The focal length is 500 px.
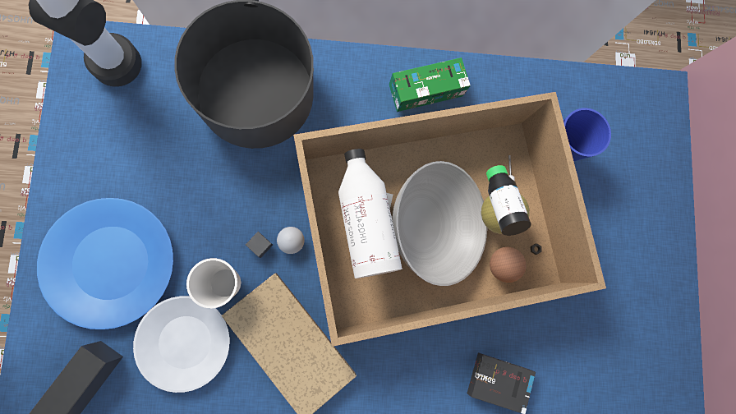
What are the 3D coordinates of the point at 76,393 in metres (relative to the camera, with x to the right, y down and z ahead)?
(-0.403, 0.257, 0.690)

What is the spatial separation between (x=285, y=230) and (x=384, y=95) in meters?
0.290

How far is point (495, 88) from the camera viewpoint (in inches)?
34.61

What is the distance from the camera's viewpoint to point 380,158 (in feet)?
2.754

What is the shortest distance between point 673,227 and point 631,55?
4.215 feet

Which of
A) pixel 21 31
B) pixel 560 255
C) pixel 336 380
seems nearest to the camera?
pixel 336 380

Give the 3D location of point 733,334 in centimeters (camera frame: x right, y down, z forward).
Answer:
(56.8, 19.8, 77.5)

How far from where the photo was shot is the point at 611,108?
0.892 meters

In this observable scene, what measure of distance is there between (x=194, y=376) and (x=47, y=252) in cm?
29.3

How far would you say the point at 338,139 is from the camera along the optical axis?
74.6 centimetres

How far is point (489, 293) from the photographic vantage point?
82.0 centimetres

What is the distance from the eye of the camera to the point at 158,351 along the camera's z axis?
0.763 metres

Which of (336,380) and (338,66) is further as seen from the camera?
(338,66)

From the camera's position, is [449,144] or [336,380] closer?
[336,380]

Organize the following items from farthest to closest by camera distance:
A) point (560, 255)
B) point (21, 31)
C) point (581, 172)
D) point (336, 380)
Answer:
1. point (21, 31)
2. point (581, 172)
3. point (560, 255)
4. point (336, 380)

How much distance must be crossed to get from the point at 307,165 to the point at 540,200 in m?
0.399

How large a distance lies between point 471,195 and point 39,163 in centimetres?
69.3

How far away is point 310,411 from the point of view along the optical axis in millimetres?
747

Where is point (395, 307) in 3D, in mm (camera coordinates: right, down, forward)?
(44, 162, 804)

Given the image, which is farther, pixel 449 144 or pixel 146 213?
pixel 449 144

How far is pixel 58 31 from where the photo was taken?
2.172ft

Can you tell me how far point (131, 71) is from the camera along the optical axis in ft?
2.635

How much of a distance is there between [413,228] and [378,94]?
0.799 feet
